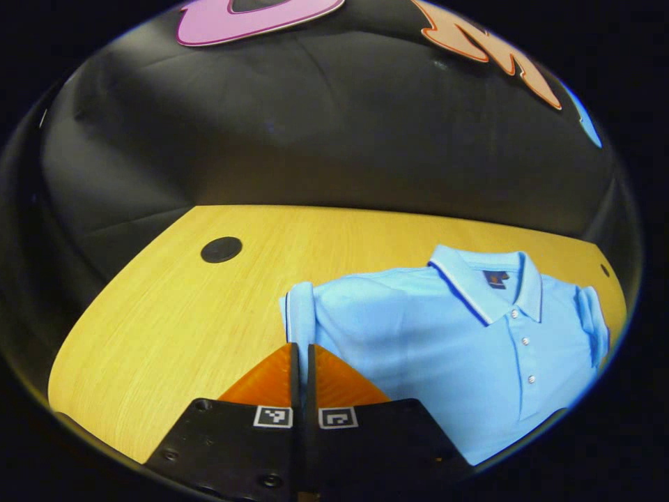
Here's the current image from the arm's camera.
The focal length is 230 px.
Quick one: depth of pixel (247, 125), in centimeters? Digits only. 22.6
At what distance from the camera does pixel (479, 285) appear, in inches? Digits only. 7.3
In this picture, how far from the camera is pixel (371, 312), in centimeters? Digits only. 16.7
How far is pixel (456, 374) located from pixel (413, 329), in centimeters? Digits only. 5.6
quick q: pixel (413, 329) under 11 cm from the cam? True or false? False.
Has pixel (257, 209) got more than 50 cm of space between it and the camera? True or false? False.
